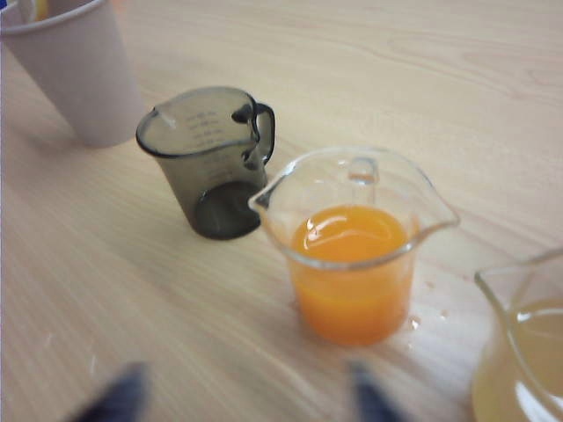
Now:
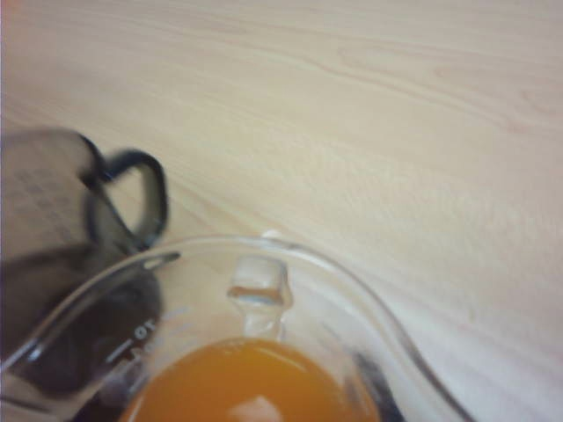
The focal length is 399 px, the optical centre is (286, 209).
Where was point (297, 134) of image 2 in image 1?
[356, 101]
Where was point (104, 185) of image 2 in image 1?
[248, 119]
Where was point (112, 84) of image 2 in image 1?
[215, 68]
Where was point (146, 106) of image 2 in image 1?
[243, 83]
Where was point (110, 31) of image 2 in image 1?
[207, 28]
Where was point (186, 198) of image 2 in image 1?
[279, 142]
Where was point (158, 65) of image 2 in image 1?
[248, 54]
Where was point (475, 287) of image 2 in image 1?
[472, 190]
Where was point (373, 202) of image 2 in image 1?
[409, 143]
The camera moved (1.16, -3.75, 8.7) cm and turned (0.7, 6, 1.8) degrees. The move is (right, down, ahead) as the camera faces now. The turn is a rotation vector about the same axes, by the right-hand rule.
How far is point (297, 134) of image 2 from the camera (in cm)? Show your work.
Match in image 1: (356, 101)
Lens distortion: small
With the camera's turn undone = (356, 101) rotated by (-0.7, -6, -1.8) degrees = (310, 106)
Parallax in y = 106 - 134 = -28 px
Pixels from centre = 106 - 209 = -103 px
Depth = (focal length * move down - pixels from centre * move ahead) / parallax = (399 * (-3.75) - (-103) * 8.7) / (-28) = (-1496.25 - (-896.1)) / (-28) = -600.15 / (-28) = 21.4 cm
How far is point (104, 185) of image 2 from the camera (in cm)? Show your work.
Match in image 1: (248, 119)
Lens distortion: small
With the camera's turn undone = (248, 119) rotated by (-0.7, -6, -1.8) degrees = (203, 125)
Parallax in x = 203 - 104 = 99 px
Pixels from centre = 203 - 286 = -83 px
Depth = (focal length * move right - pixels from centre * move ahead) / parallax = (399 * 1.16 - (-83) * 8.7) / 99 = (462.84 - (-722.1)) / 99 = 1184.94 / 99 = 12.0 cm
